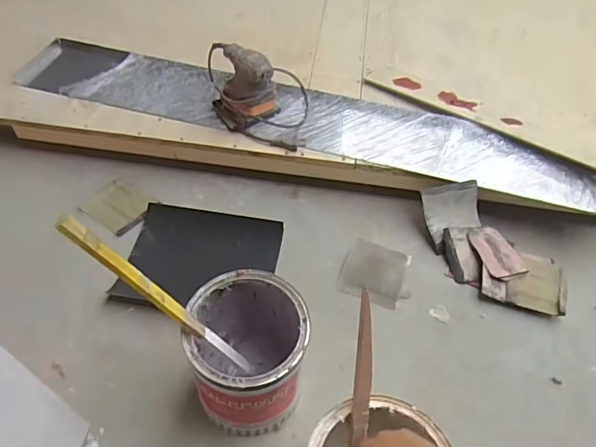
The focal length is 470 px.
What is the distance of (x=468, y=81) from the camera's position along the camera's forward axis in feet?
3.676

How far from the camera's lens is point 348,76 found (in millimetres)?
1108

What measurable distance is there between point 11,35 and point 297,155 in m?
0.900

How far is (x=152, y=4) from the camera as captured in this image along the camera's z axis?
1360 millimetres

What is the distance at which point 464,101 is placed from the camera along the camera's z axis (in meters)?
1.057

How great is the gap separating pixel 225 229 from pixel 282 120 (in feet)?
0.860

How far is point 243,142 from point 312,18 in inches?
21.04

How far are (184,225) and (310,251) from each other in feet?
0.841

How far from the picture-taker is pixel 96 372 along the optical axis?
0.749 m

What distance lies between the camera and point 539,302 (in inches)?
33.12

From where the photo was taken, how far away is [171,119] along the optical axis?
39.01 inches

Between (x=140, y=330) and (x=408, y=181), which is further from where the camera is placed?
(x=408, y=181)

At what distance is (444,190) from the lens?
0.915 metres

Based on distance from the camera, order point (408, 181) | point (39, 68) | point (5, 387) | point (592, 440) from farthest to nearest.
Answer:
point (39, 68)
point (408, 181)
point (592, 440)
point (5, 387)

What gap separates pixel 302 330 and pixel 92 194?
0.570 meters

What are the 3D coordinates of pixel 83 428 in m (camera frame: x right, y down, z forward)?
(-0.310, 0.296, 0.671)

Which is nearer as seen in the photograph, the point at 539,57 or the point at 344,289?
the point at 344,289

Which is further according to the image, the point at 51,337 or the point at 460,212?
the point at 460,212

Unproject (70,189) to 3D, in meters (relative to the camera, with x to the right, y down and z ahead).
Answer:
(-0.456, -0.068, 0.930)

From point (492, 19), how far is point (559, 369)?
100.2 centimetres

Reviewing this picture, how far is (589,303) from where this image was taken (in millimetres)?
863

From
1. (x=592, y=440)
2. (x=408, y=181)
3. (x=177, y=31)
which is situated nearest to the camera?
(x=592, y=440)

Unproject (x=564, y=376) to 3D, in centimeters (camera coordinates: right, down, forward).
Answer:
(43.9, 25.3, 78.2)
